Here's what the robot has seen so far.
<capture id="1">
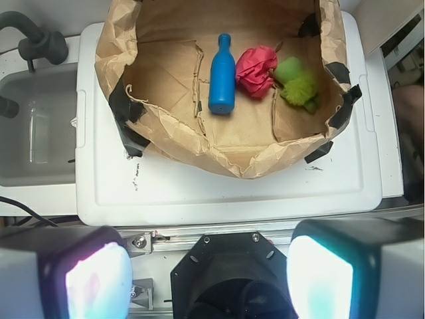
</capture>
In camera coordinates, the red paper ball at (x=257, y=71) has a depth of 26 cm.
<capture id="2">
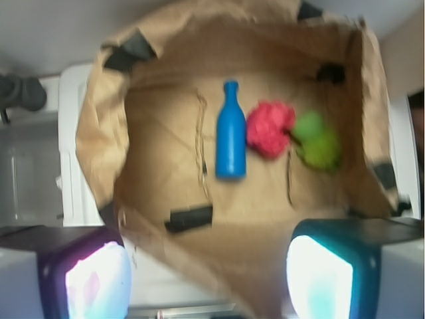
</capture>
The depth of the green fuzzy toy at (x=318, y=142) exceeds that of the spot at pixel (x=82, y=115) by 7 cm.
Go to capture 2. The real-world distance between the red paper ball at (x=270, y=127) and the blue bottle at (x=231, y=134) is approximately 4 cm.
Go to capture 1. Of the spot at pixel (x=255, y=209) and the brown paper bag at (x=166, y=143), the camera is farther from the spot at pixel (x=255, y=209).
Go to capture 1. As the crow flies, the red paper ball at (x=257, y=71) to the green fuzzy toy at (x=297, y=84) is 6 cm.
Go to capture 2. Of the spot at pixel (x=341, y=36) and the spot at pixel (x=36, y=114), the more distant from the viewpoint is the spot at pixel (x=36, y=114).
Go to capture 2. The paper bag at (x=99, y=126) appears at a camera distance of 16 cm.
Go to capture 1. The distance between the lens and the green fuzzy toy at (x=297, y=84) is 27 cm.
